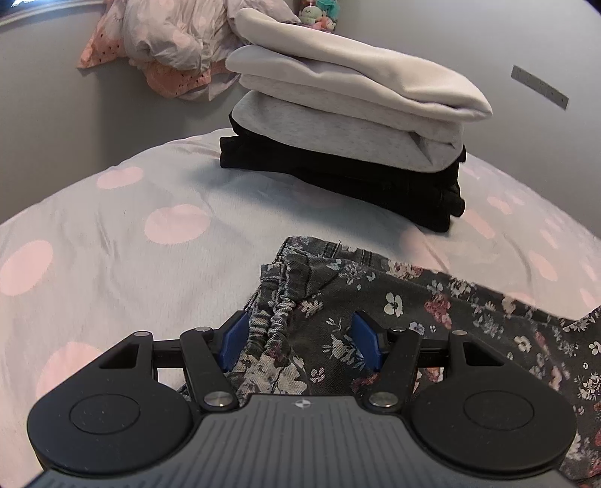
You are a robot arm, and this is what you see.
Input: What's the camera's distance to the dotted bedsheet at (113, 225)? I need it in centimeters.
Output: 23.9 cm.
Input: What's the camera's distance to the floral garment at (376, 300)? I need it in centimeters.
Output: 17.4 cm.
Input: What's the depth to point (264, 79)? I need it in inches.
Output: 10.1 in.
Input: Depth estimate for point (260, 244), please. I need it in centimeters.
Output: 25.7 cm.
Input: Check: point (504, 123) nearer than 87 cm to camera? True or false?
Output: False.
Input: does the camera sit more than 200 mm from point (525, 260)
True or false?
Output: True.
